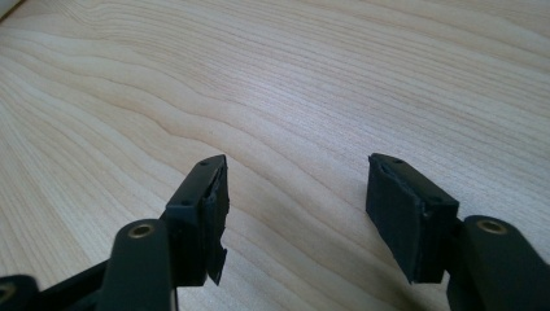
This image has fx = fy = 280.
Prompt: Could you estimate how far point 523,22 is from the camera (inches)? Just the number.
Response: 5.0

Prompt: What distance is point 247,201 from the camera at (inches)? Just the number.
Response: 4.9

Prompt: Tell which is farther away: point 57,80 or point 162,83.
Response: point 57,80

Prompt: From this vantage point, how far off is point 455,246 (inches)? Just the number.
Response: 2.5

